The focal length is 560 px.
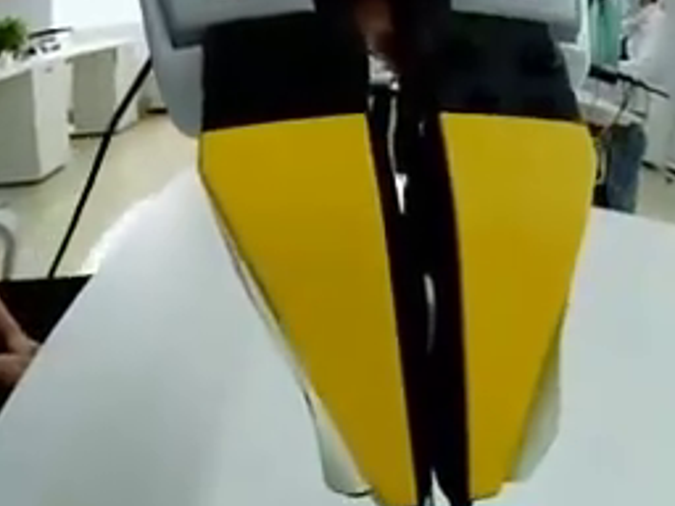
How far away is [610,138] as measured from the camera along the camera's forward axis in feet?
7.017

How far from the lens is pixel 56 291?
84.5 centimetres

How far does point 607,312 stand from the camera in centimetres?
45.6

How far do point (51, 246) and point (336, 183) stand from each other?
244.8 cm

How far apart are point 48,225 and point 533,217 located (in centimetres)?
271.4

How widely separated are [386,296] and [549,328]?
20 millimetres

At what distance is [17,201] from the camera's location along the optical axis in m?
2.701

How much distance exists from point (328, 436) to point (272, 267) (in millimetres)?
20

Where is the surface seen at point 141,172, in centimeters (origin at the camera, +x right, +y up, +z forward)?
(-111.7, 50.3, 305.9)

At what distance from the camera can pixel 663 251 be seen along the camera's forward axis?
621 mm

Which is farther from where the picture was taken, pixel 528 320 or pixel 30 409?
pixel 30 409

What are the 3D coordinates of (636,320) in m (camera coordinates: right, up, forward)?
(0.267, -0.050, 0.449)

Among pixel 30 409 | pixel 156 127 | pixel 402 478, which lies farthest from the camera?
pixel 156 127

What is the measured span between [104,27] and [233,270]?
4391mm

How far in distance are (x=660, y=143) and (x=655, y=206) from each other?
3.623 ft

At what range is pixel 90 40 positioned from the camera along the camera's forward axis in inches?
155.12

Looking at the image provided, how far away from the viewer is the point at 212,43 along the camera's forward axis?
0.252 ft

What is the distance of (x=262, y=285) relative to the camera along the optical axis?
6.3cm

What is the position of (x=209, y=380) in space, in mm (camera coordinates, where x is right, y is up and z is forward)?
(-81, -77, 337)

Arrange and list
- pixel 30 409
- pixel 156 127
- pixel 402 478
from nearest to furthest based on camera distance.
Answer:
1. pixel 402 478
2. pixel 30 409
3. pixel 156 127

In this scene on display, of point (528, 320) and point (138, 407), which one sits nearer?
point (528, 320)

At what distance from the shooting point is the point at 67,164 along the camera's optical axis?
3.255m
